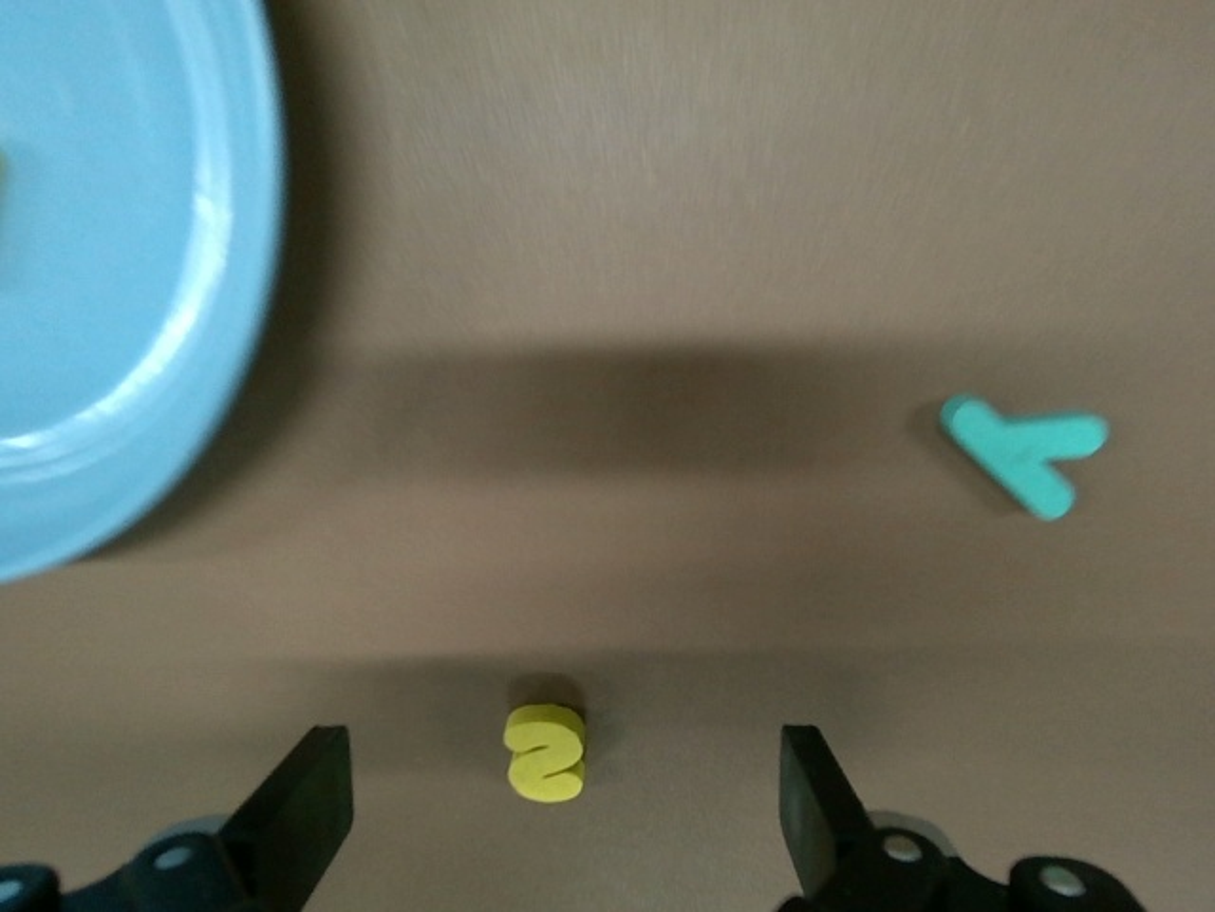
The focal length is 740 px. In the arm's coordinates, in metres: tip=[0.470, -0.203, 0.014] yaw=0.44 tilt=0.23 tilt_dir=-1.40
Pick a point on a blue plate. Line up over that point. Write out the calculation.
Blue plate: at (141, 124)
Going straight down, the gripper lands at: (577, 683)
Error right in the image ~ -0.083 m
Error up in the image ~ 0.131 m
Image right, in the arm's axes = (cos(yaw), sin(yaw)) = (cos(0.44), sin(0.44)) = (0.905, 0.426)
Image up, in the arm's axes = (-sin(yaw), cos(yaw)) = (-0.426, 0.905)
Move = error right * image right + error up * image up = -0.083 * (0.905, 0.426) + 0.131 * (-0.426, 0.905) = (-0.131, 0.083) m
Target = tip + move = (0.470, -0.203) + (-0.131, 0.083) = (0.339, -0.120) m
Distance to move = sqrt((-0.131)**2 + 0.083**2) = 0.155 m
Already lined up (within 0.02 m)? 0.155 >= 0.02, so no
